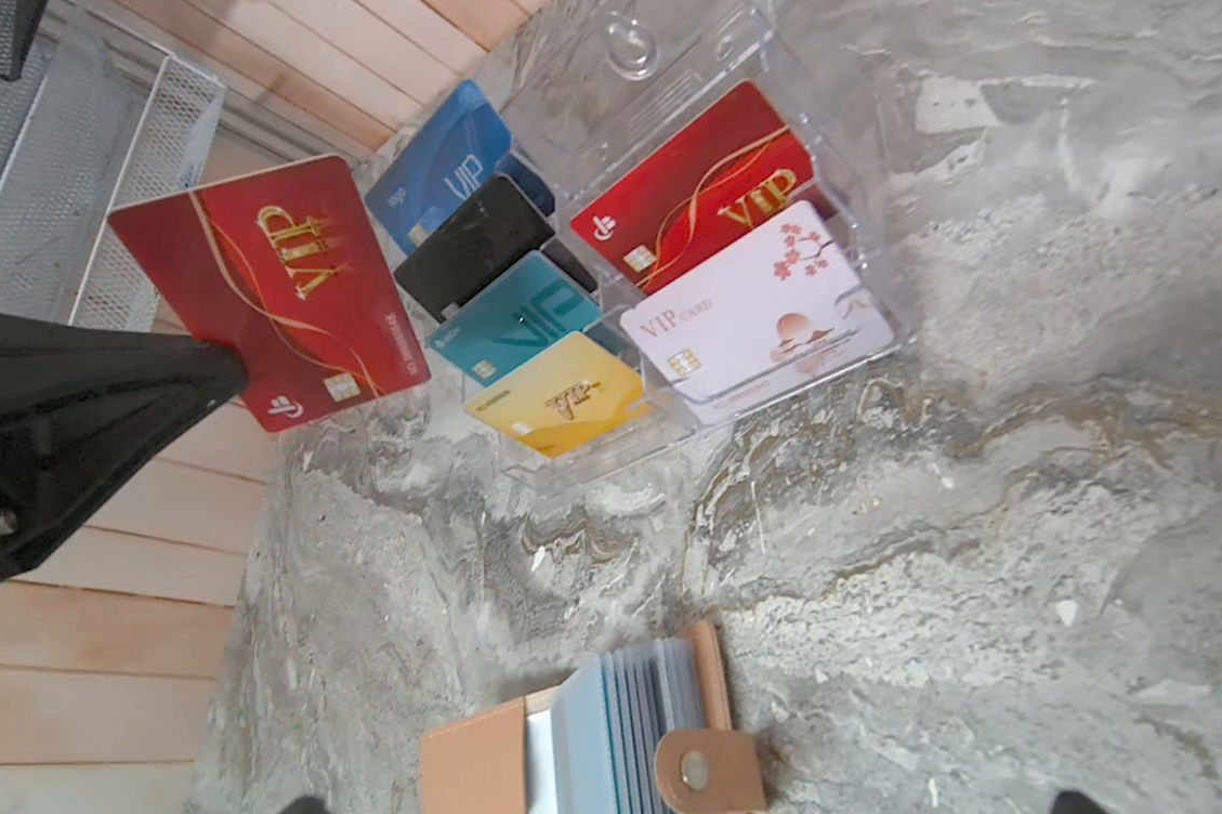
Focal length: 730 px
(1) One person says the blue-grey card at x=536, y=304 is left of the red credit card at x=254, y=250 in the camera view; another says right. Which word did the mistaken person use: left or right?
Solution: left
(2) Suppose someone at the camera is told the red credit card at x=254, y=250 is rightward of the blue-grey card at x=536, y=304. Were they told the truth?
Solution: no
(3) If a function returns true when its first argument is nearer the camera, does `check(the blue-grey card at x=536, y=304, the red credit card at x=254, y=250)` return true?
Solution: no
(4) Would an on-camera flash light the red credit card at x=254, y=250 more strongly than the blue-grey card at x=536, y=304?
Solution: yes
